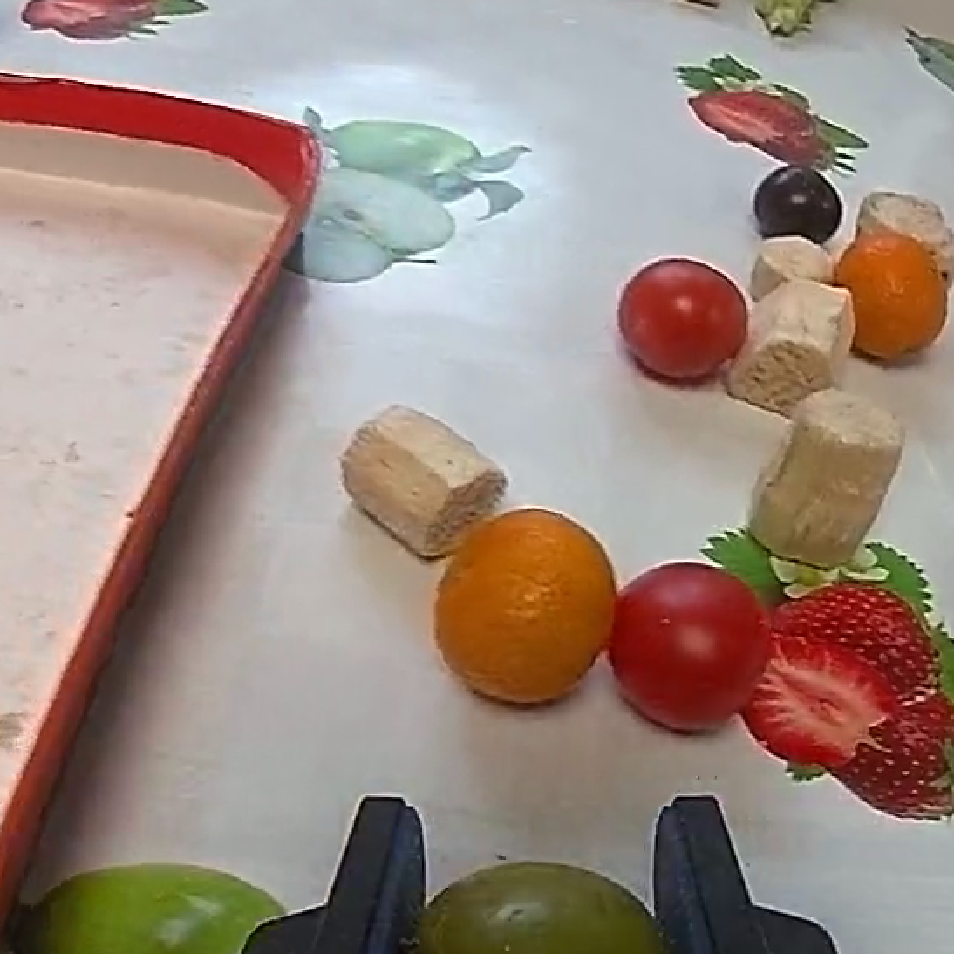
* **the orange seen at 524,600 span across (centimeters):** 3.2
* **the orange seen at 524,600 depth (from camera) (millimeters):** 188
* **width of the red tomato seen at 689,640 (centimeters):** 3.0
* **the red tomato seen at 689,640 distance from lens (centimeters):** 19.6
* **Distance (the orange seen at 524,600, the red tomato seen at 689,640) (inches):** 1.3
